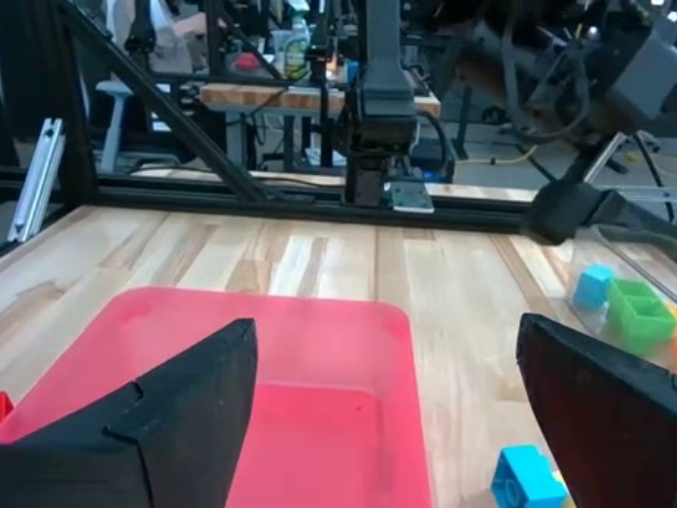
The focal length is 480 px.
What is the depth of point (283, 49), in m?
1.783
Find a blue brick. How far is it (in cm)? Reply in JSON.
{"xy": [595, 279], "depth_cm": 40.4}
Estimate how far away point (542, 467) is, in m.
0.246
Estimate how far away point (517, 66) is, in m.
0.308
